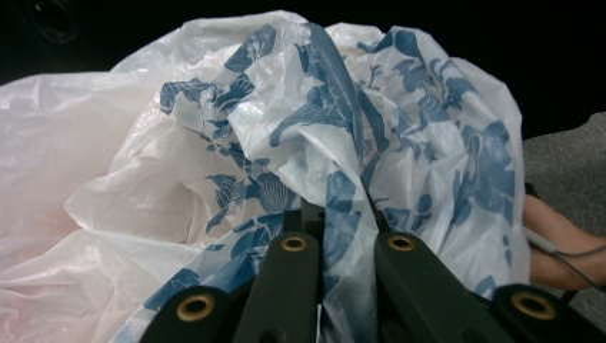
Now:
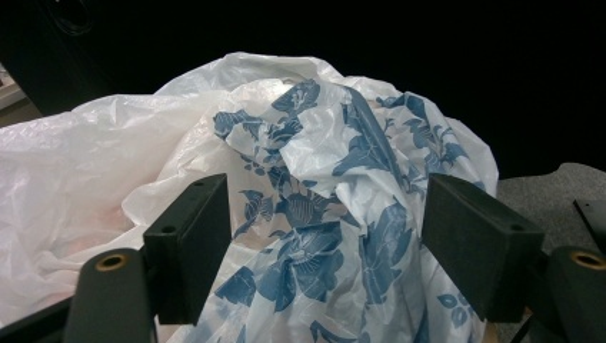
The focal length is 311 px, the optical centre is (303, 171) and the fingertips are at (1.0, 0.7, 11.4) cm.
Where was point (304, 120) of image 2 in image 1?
[254, 77]
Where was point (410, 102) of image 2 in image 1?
[400, 40]
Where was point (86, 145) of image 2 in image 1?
[2, 136]
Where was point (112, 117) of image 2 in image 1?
[33, 102]
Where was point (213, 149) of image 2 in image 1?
[167, 130]
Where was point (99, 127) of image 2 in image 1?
[13, 114]
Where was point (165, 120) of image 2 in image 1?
[107, 101]
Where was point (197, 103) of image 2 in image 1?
[148, 79]
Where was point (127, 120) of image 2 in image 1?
[58, 104]
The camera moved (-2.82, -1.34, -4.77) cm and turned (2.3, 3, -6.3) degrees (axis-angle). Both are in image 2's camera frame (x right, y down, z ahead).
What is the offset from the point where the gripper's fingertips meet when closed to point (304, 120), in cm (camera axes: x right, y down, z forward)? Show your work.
In image 1: (254, 77)
Lens distortion: small
Without the rotation = (254, 77) rotated by (-2.3, -3, 6.3) degrees = (248, 84)
Parallax in x = 248 - 304 = -56 px
Pixels from centre = 248 - 303 = -55 px
Depth = (focal length * move right - pixels from centre * move ahead) / parallax = (311 * (-2.82) - (-55) * (-4.77)) / (-56) = (-877.02 - 262.35) / (-56) = -1139.37 / (-56) = 20.3 cm
Right of the camera = (x - centre x) * depth / focal length = (304 - 303) * 20.3 / 311 = 0.1 cm
Down from the camera = (y - centre y) * depth / focal length = (120 - 171) * 20.3 / 311 = -3.3 cm
Offset = (right, down, depth) - fingertips = (0.1, -3.3, 20.3) - (1.0, 0.7, 11.4) = (-0.9, -4.0, 8.9) cm
If I closed now, would that point be between the fingertips? no
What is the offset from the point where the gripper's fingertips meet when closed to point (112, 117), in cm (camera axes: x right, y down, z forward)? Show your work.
In image 1: (33, 102)
Lens distortion: small
Without the rotation = (33, 102) rotated by (-2.3, -3, 6.3) degrees = (15, 81)
Parallax in x = 15 - 112 = -97 px
Pixels from centre = 15 - 303 = -288 px
Depth = (focal length * move right - pixels from centre * move ahead) / parallax = (311 * (-2.82) - (-288) * (-4.77)) / (-97) = (-877.02 - 1373.76) / (-97) = -2250.78 / (-97) = 23.2 cm
Right of the camera: about -14.4 cm
Down from the camera: about -4.1 cm
Offset = (right, down, depth) - fingertips = (-14.4, -4.1, 23.2) - (1.0, 0.7, 11.4) = (-15.4, -4.8, 11.8) cm
If I closed now, would that point be between the fingertips? no
